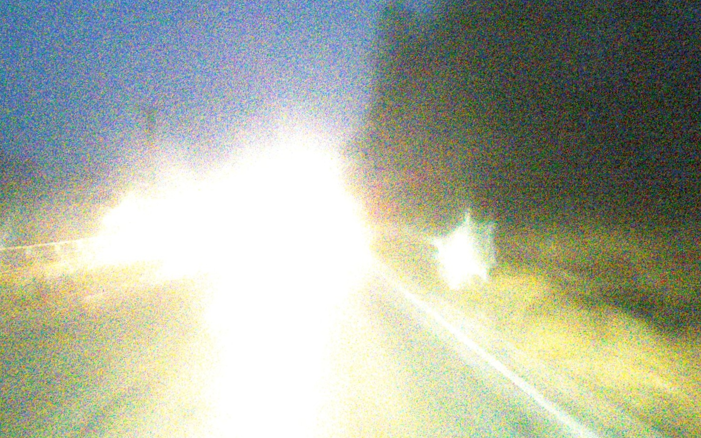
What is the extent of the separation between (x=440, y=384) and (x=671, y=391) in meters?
2.22

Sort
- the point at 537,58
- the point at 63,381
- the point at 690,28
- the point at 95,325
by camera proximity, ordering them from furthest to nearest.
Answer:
the point at 537,58, the point at 690,28, the point at 95,325, the point at 63,381

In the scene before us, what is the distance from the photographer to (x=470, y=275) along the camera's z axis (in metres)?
16.5

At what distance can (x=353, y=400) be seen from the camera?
23.4 ft

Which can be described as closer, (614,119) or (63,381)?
(63,381)

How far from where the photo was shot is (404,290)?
56.9 feet

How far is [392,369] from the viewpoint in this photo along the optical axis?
8.20 meters

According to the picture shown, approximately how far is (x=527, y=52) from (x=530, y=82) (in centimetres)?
153

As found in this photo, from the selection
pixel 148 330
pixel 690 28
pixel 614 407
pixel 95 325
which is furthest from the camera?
pixel 690 28

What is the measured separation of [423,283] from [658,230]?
16.8 ft

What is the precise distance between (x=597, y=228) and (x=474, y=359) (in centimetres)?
1328

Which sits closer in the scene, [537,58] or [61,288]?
[61,288]

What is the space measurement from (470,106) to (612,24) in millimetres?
6879

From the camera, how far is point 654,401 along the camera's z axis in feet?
20.3

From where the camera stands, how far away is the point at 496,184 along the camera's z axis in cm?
3404

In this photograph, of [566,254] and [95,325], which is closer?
[95,325]

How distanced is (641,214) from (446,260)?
5222 millimetres

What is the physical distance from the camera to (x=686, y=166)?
16754mm

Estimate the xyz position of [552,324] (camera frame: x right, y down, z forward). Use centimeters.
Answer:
(230, 115, 955)

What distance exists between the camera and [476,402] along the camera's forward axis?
7.01m

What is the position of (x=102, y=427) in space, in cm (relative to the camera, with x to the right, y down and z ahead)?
(-181, 145, 605)

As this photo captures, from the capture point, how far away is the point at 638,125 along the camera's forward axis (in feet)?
65.0

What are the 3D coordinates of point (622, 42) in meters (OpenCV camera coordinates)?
(7.81, -4.84, 24.07)
